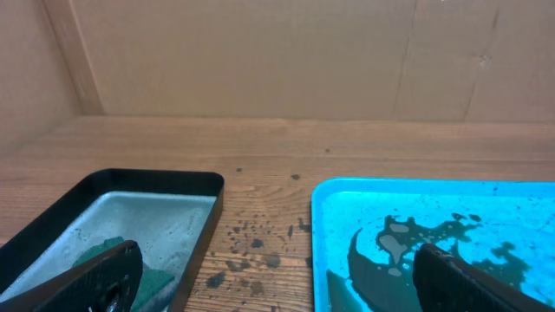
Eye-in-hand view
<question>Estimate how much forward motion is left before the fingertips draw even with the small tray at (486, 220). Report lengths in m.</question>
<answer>approximately 0.192 m</answer>
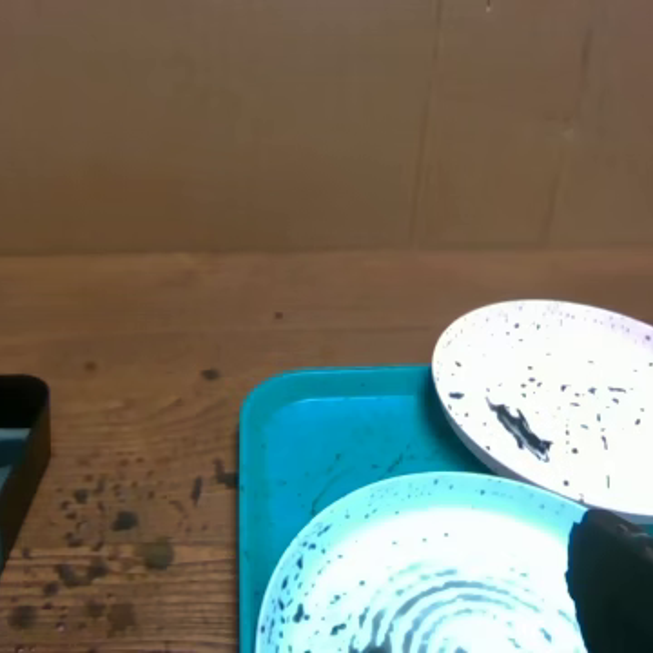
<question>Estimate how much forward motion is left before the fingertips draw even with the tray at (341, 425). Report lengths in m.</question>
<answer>approximately 0.234 m</answer>
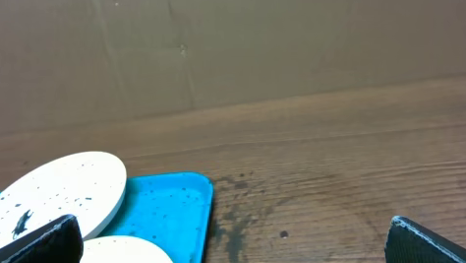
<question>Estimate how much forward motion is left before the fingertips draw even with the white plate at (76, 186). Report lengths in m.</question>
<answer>approximately 0.283 m</answer>
